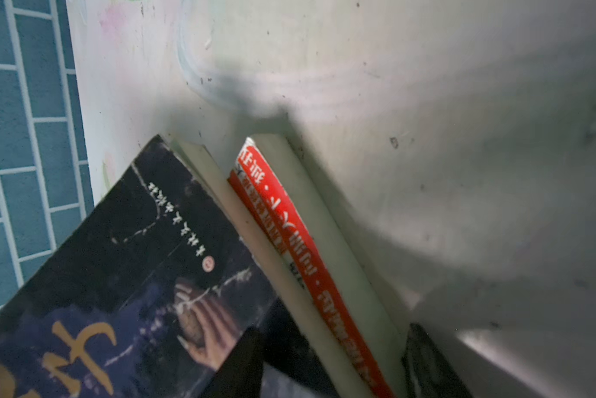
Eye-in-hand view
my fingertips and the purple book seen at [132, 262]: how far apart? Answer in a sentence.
The distance from the fingertips to the purple book seen at [132, 262] is 76mm.
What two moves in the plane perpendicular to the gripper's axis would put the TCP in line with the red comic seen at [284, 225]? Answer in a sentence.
It's 15mm to the left and 28mm up in the gripper's frame.
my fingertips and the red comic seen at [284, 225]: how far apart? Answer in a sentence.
The distance from the fingertips to the red comic seen at [284, 225] is 37mm.
